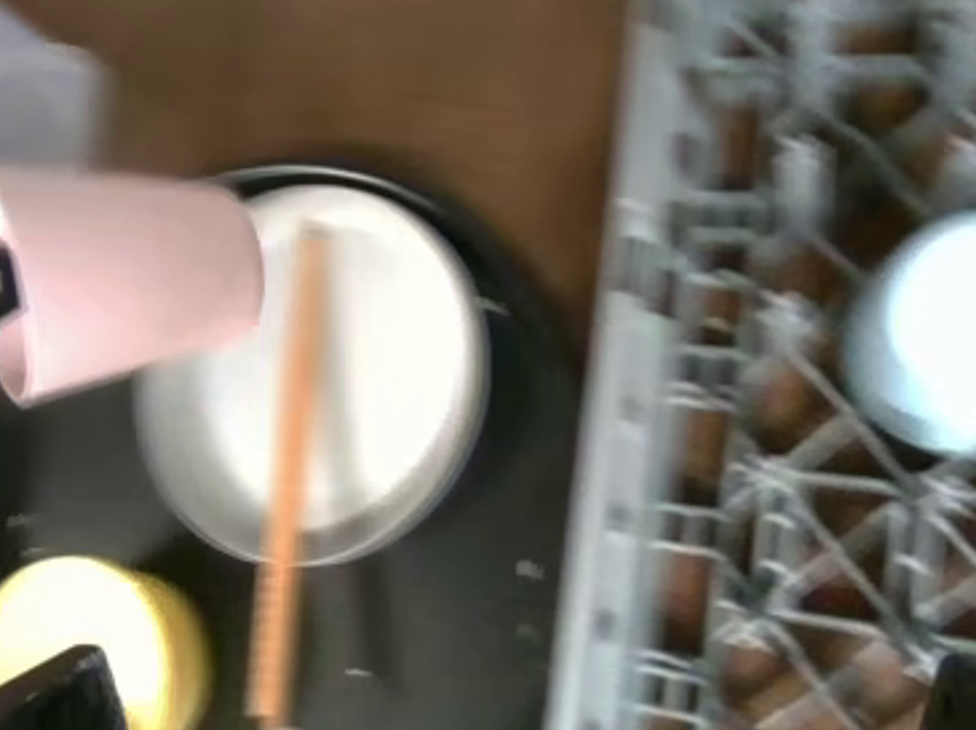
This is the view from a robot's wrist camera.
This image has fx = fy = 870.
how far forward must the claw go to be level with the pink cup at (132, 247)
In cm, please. ~25.8 centimeters
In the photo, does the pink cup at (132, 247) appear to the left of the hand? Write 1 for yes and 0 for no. 1
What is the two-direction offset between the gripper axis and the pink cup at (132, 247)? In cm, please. left 15.0 centimeters, down 2.4 centimeters
